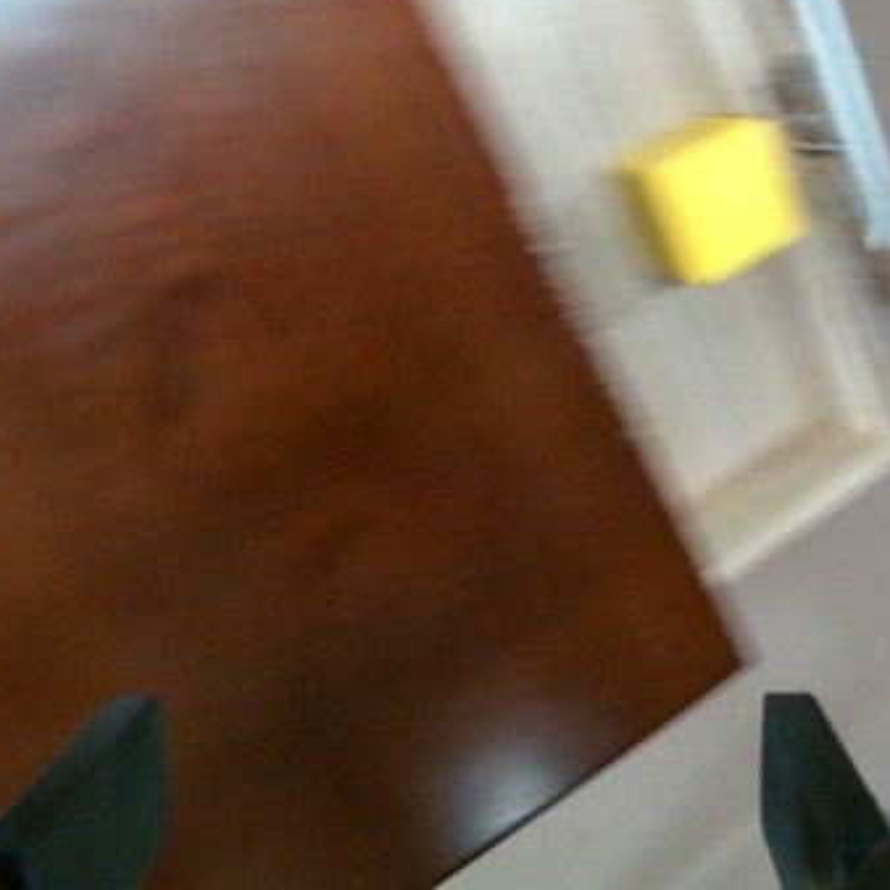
Give a pixel on the block, and its distance along the optical axis in cm. Format: JSON
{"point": [712, 198], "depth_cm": 41}
From the camera, how far is the box at (122, 317) in cm? A rough figure will do. Format: JSON
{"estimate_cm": 29}
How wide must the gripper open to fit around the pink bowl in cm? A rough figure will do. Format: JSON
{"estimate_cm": null}
